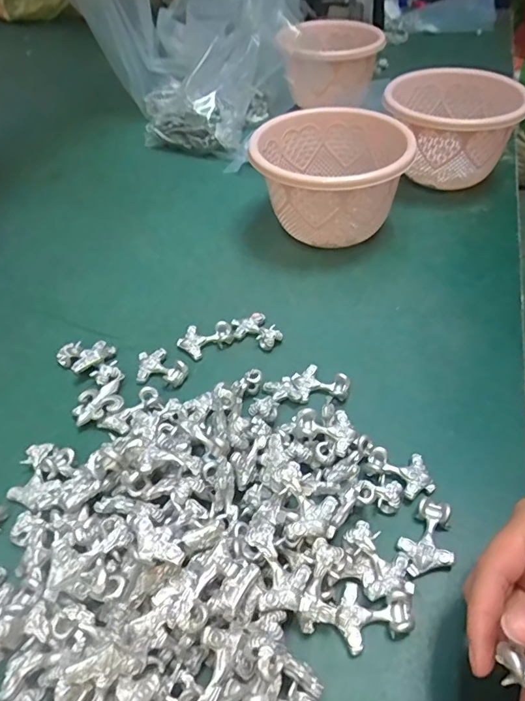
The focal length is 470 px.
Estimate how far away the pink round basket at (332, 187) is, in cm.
45.7
